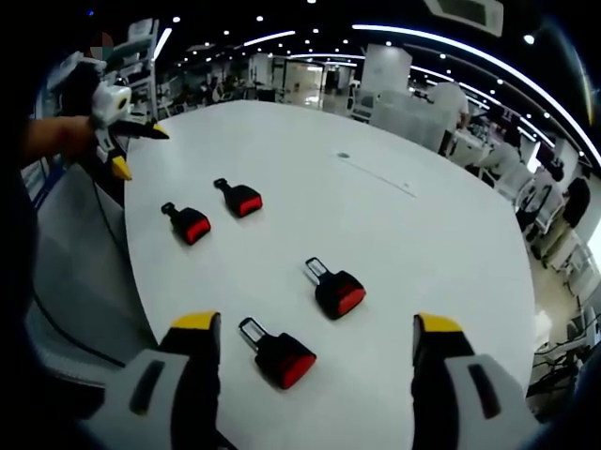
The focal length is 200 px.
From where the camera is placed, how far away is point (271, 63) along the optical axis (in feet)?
13.83

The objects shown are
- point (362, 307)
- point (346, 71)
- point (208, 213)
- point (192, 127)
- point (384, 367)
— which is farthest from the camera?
point (346, 71)

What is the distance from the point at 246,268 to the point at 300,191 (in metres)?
0.21

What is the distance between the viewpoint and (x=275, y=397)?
0.479 feet

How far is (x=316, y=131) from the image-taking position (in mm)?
752

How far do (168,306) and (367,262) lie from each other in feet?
0.95

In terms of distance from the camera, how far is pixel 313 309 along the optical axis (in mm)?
227

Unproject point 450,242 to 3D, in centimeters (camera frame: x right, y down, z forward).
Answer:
(29.9, 2.6, 33.5)

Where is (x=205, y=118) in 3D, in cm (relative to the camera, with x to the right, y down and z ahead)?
(-61.7, -67.9, 96.0)

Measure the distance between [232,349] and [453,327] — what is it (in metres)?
0.21

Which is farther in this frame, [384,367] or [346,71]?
[346,71]

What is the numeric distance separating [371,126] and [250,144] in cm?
75.2

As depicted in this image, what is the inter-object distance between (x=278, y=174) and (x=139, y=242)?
338mm

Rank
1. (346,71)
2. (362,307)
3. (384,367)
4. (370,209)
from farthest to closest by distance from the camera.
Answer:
(346,71)
(370,209)
(362,307)
(384,367)

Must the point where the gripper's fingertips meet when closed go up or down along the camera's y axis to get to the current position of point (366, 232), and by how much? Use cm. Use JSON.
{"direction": "up", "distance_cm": 5.6}

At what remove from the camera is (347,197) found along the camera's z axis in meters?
0.41

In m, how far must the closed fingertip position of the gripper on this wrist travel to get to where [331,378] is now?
0.11

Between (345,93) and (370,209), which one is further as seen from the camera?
(345,93)

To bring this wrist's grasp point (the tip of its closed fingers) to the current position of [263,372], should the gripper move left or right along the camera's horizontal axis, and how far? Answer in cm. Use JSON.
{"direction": "left", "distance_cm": 4.9}

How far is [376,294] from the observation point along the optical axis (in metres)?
0.25

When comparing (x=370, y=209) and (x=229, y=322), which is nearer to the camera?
(x=229, y=322)

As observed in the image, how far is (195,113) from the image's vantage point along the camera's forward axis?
1127 millimetres

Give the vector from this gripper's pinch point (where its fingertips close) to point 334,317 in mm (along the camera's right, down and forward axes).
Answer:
(29, 41, 89)

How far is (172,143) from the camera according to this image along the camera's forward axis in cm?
63.0

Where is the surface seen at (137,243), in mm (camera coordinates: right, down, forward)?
(-307, 25, 264)

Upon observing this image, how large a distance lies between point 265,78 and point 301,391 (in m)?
6.32

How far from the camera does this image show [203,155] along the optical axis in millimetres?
530
